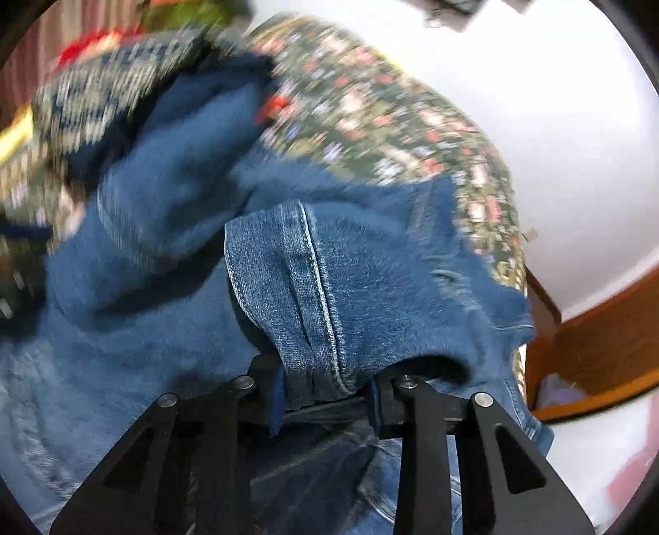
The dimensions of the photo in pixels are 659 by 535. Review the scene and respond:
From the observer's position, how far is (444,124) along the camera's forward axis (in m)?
0.434

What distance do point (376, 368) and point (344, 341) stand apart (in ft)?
0.050

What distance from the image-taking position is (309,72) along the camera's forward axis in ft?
1.165

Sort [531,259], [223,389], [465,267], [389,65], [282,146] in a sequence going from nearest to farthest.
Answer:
[223,389], [465,267], [282,146], [389,65], [531,259]

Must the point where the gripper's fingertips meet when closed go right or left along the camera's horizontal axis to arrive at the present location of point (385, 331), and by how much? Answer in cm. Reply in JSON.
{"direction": "right", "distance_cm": 2.3}

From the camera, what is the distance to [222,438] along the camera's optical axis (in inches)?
1.95

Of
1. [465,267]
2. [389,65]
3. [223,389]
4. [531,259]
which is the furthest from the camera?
[531,259]

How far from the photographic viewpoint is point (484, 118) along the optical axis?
0.896 m

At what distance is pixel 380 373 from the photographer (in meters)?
0.084

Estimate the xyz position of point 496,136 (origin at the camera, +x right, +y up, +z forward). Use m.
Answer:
(0.893, 0.690, 0.926)

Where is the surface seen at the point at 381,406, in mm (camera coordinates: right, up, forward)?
(18, -40, 67)

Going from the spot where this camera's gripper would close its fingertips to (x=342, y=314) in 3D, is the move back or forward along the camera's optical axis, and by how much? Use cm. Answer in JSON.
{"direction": "back", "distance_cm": 3.5}

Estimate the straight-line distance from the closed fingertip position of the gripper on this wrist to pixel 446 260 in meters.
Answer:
0.129

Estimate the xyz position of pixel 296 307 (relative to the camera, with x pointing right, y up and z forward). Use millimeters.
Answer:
(-10, -14, 96)

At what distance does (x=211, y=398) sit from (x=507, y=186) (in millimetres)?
706

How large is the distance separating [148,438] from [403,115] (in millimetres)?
547

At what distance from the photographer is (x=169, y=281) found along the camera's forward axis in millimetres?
115

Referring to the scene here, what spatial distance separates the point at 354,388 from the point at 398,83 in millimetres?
630

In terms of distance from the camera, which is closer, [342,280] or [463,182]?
[342,280]

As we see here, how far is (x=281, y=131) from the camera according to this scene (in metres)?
0.284

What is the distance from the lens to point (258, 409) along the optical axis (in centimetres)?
6.4

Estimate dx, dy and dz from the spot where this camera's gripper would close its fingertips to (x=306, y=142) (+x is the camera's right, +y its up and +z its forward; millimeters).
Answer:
(-19, 193, 147)

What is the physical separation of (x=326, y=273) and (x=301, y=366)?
0.036 metres

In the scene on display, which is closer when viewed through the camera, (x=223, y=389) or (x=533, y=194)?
(x=223, y=389)

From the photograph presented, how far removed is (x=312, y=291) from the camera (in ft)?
0.315

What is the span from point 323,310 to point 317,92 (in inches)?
17.06
